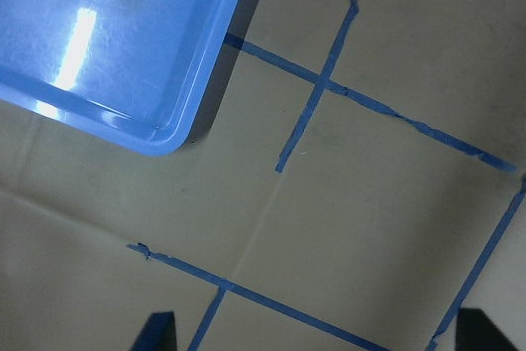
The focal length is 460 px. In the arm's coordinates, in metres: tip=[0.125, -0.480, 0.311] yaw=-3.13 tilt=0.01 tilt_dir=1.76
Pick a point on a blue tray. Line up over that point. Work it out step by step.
Blue tray: at (95, 18)
Spot straight below the gripper: (291, 173)
Offset right in the picture ≈ -0.187 m
Offset up in the picture ≈ 0.159 m
Picture right, in the arm's axes = (cos(yaw), sin(yaw)) = (cos(-3.13), sin(-3.13)) = (-1.000, -0.012)
Picture up, in the arm's axes = (-sin(yaw), cos(yaw)) = (0.012, -1.000)
Move = offset right × picture right + offset up × picture up = -0.187 × (-1.000, -0.012) + 0.159 × (0.012, -1.000) = (0.189, -0.157) m
Target = tip + move = (0.125, -0.480) + (0.189, -0.157) = (0.314, -0.637) m
Length of the move = √(0.189² + (-0.157)²) = 0.246 m
Lined up to begin with (within 0.02 m)? 0.246 ≥ 0.02, so no
